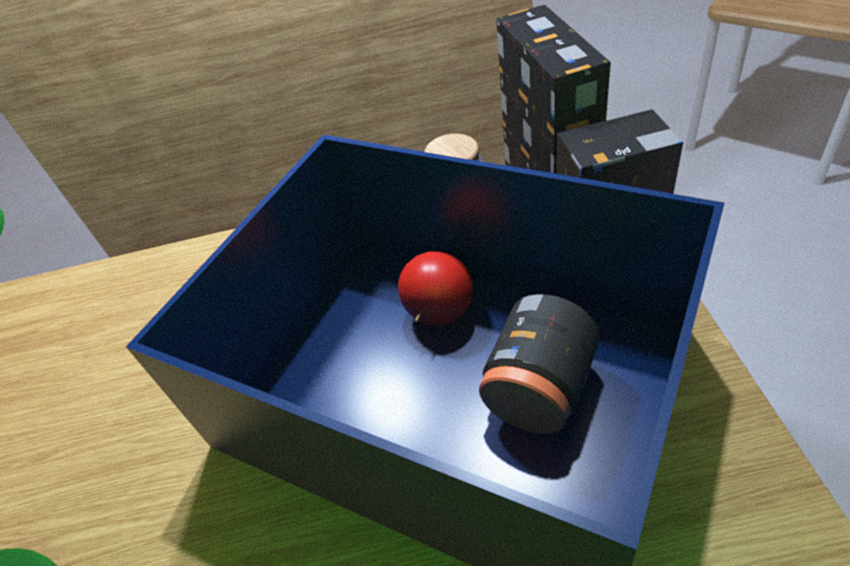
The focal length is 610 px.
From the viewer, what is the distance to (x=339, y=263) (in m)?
0.738

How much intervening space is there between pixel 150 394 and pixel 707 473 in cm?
56.4

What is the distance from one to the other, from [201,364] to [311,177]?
0.222m

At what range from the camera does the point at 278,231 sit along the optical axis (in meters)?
0.619

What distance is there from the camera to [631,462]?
53.7 centimetres

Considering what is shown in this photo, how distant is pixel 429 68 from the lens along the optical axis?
1085 mm

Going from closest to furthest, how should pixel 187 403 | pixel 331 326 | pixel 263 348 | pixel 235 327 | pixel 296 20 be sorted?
1. pixel 187 403
2. pixel 235 327
3. pixel 263 348
4. pixel 331 326
5. pixel 296 20

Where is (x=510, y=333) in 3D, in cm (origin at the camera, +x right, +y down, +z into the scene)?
(7.7, 4.6, 55.2)

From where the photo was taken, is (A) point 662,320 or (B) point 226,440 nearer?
(B) point 226,440

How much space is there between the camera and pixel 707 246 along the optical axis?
47.2cm

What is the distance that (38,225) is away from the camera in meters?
2.249

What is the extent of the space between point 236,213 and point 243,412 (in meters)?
0.829

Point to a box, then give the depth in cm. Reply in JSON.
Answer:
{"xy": [546, 85], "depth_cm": 60.9}

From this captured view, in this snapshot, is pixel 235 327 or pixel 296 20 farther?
pixel 296 20

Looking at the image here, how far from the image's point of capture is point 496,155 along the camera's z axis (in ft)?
4.082

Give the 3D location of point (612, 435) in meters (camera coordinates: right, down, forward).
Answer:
(0.170, 0.139, 0.557)

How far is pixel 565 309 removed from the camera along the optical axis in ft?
1.812

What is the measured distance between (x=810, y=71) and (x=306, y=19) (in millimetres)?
2007
